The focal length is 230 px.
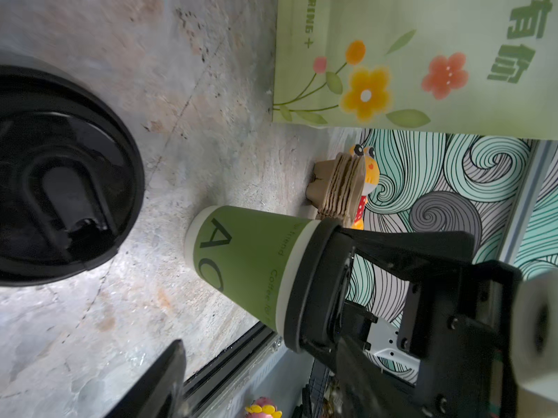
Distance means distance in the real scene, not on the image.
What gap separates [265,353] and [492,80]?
419 millimetres

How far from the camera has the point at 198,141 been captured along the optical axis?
181mm

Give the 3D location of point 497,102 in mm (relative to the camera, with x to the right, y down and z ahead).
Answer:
(154, -71, 180)

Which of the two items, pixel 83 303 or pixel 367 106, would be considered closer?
pixel 83 303

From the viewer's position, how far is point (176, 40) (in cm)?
14.9

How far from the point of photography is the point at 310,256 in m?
0.14

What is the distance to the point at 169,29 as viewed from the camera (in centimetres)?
14.3

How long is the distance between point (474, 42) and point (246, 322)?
34.2 centimetres

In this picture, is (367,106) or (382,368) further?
(382,368)

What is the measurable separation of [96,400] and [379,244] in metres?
0.21

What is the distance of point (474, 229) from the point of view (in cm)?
67.4

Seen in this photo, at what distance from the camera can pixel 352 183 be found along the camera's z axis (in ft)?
1.18

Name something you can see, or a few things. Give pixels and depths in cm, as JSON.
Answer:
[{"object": "loose black lid", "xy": [30, 173], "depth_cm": 8.4}]

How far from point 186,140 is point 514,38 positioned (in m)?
0.23

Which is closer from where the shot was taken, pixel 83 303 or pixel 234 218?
pixel 83 303

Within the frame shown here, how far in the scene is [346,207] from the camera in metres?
0.36

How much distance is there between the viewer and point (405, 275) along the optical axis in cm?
18.1

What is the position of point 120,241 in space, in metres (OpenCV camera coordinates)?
(-0.082, 0.016, 0.116)
